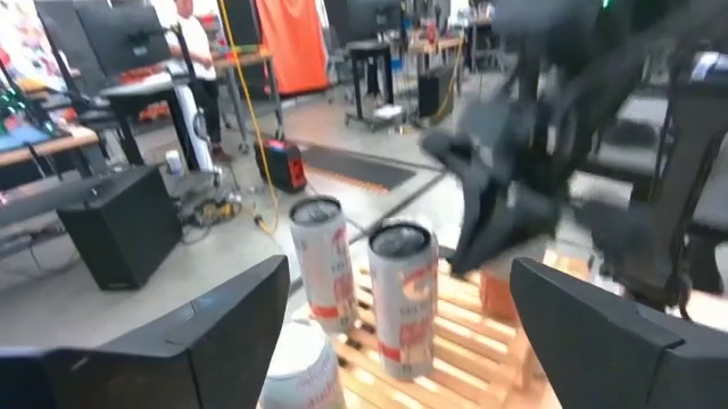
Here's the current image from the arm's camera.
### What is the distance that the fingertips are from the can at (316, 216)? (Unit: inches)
10.4

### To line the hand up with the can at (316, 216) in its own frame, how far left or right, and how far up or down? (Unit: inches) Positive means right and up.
-2.4, -3.1

